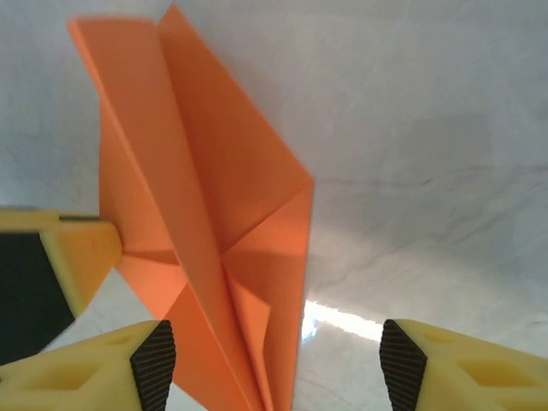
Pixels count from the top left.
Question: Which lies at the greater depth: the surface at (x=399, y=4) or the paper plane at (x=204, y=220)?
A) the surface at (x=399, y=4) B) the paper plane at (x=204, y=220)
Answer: B) the paper plane at (x=204, y=220)

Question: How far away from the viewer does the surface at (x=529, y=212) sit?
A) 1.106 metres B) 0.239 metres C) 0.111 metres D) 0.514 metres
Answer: C) 0.111 metres

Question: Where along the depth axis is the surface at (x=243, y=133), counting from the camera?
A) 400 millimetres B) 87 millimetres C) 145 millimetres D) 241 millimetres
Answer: C) 145 millimetres

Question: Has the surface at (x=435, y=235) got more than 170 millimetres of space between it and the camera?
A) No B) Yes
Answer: A) No

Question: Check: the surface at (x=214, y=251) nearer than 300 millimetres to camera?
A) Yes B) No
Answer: A) Yes

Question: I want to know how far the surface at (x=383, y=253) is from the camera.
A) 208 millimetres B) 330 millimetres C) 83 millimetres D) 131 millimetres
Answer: D) 131 millimetres

